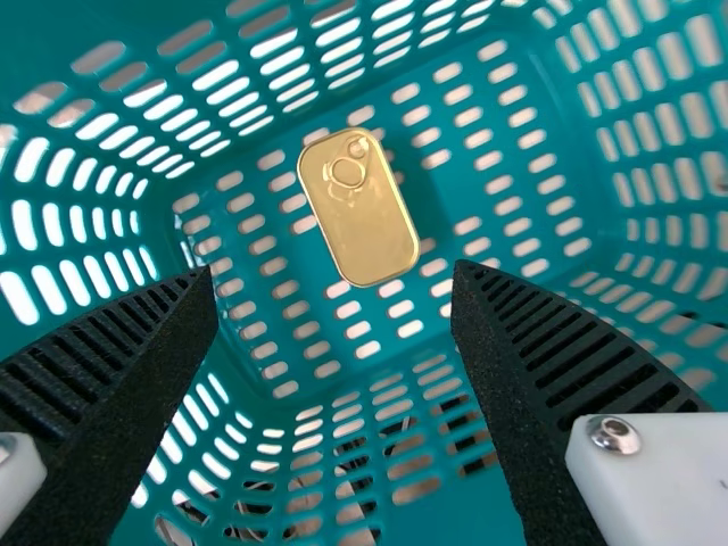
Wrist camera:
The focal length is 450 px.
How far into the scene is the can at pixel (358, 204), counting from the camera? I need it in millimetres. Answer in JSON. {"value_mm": 289}
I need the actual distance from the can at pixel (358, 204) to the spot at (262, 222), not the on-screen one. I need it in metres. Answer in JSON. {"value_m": 0.088}
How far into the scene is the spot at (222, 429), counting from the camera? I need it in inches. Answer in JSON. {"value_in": 11.8}
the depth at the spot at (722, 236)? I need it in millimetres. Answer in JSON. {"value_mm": 246}
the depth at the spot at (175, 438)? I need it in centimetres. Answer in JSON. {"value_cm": 25.9}
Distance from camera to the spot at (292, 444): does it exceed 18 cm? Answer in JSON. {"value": true}
